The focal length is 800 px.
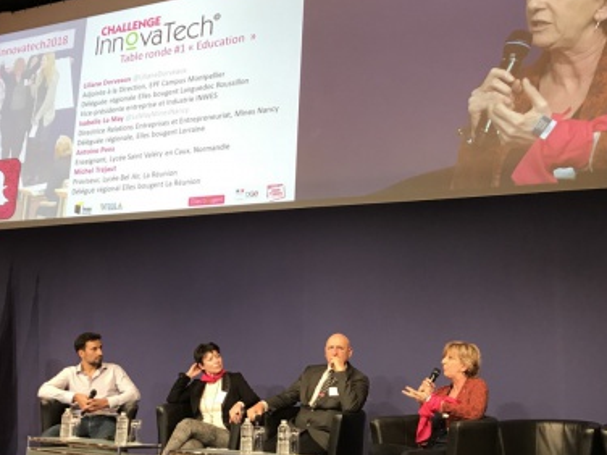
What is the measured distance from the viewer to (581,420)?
14.7 feet

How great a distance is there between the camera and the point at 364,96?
17.2 ft

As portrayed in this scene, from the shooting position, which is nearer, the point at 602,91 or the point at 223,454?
the point at 223,454

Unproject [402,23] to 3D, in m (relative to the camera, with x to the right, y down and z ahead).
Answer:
(0.64, -1.33, 5.25)

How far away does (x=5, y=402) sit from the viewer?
6.44 metres

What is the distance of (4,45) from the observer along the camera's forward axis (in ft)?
22.6

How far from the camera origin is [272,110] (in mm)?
5462

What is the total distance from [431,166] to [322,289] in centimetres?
111

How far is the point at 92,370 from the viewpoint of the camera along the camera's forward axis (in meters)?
5.00

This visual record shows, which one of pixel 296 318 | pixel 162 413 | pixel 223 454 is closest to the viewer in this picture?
pixel 223 454

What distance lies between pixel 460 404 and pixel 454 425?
19 centimetres

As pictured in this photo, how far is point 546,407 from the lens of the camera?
4.71 m

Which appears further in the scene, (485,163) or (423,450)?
(485,163)

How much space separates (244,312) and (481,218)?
175 cm

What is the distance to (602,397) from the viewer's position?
15.1 ft

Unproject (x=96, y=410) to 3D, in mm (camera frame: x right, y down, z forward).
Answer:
(-1222, 1078, 4698)

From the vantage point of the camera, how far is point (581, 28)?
15.6 ft

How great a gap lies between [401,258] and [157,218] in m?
1.94

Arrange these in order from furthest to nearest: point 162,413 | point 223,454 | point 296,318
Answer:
point 296,318 → point 162,413 → point 223,454

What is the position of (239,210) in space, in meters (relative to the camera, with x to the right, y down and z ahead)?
(-0.43, -0.11, 5.39)

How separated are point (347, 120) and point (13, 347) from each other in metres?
3.39

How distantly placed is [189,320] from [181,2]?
2422 millimetres
